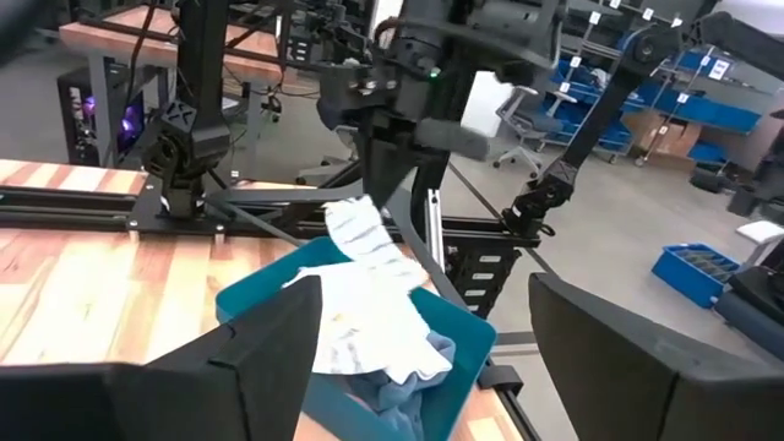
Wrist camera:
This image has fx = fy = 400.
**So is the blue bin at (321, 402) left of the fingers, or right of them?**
left

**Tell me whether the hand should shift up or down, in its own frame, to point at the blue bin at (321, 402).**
down

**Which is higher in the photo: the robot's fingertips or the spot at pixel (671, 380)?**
the robot's fingertips

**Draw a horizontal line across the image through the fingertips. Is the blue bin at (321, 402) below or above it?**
below

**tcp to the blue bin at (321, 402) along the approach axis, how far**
18.7 cm

